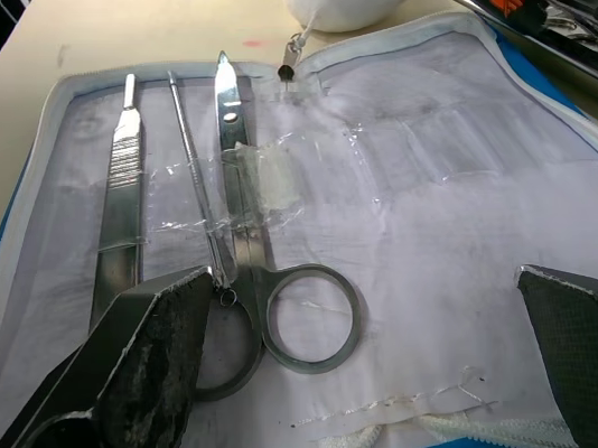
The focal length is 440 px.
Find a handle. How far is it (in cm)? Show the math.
Location: (274, 280)
Edges: (261, 323), (361, 314)
Apparent size = √((361 − 261)² + (323 − 314)²) = 100 px
Physical size ≈ 2.3 cm
Depth = focal length × physical size ÷ apparent size = 440 × 2.3 ÷ 100 = 10.1 cm
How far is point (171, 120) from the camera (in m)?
0.153
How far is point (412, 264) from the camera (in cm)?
10.8
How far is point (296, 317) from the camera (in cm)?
10.2
